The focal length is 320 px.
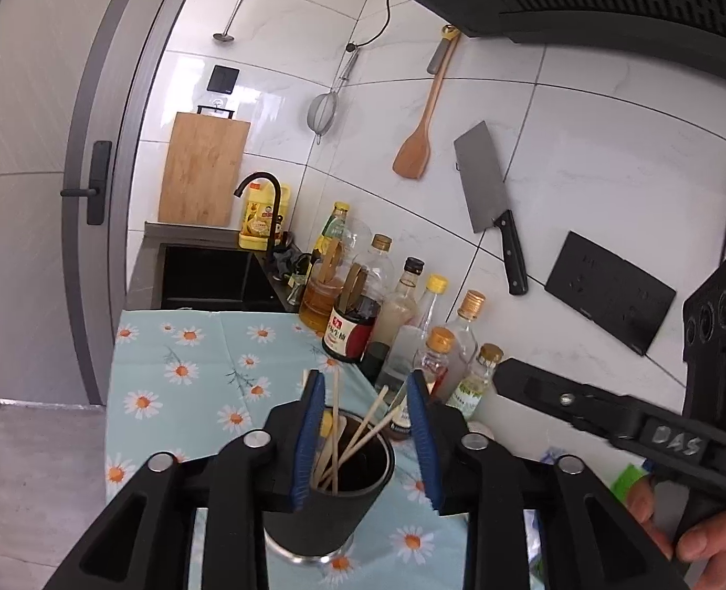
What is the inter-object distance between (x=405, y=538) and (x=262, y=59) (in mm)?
1241

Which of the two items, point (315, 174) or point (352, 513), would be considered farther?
point (315, 174)

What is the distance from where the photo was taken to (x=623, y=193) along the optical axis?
0.978 feet

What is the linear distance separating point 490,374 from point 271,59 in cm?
108.5

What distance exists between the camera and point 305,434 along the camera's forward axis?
0.087 metres

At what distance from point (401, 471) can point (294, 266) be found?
25.87 inches

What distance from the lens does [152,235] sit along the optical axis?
35.76 inches

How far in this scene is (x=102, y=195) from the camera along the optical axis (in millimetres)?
768

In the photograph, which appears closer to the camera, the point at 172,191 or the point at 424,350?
the point at 424,350

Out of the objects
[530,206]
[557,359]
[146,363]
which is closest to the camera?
[557,359]

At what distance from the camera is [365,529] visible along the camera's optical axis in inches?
12.94

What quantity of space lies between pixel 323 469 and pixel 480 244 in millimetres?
405

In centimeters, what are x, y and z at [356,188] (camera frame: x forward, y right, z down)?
(81.2, -1.8, -27.6)

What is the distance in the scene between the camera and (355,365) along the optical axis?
0.655m

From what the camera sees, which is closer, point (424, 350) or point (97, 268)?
point (424, 350)

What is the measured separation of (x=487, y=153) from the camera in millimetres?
464

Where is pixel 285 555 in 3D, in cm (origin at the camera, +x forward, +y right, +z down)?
(26.5, -8.7, 28.7)

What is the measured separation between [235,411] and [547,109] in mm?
667

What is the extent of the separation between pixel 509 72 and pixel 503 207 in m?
0.262

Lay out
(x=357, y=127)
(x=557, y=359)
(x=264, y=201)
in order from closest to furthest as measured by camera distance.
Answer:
1. (x=557, y=359)
2. (x=357, y=127)
3. (x=264, y=201)

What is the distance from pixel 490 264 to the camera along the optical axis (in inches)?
18.96

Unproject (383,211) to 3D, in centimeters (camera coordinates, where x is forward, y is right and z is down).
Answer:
(71.2, 4.6, -18.8)

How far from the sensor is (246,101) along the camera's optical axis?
869mm
